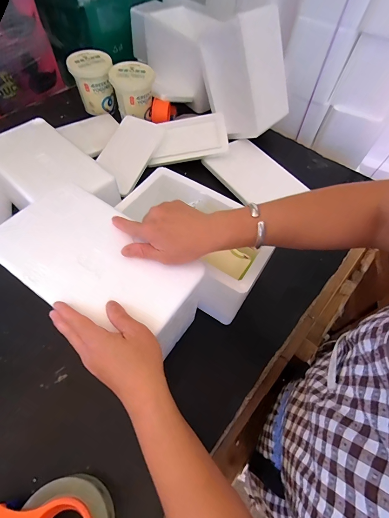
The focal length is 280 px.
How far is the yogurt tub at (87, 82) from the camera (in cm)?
78.8
